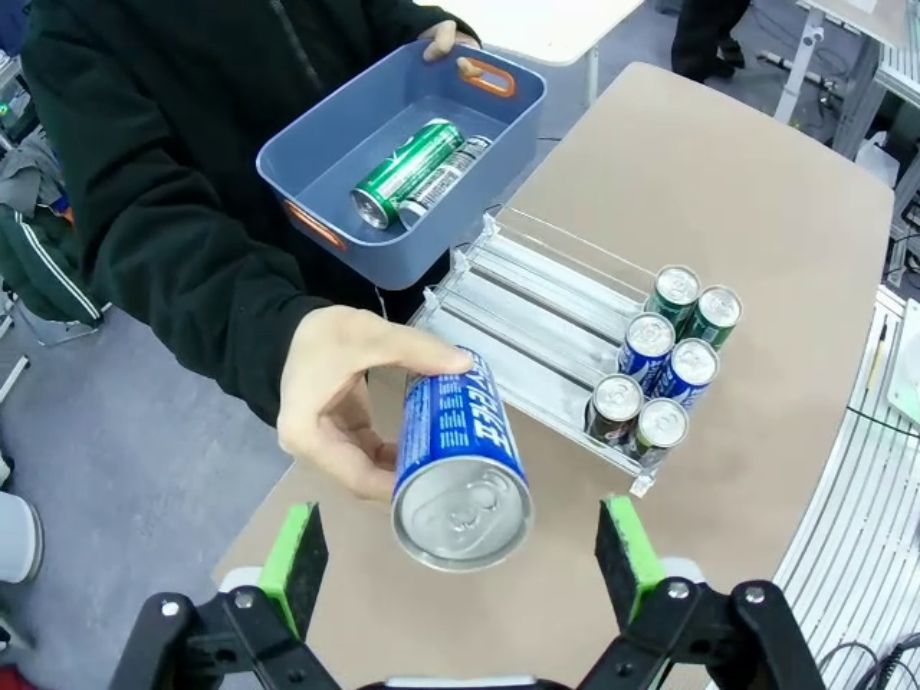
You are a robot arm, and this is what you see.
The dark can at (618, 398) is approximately 5 cm in width.
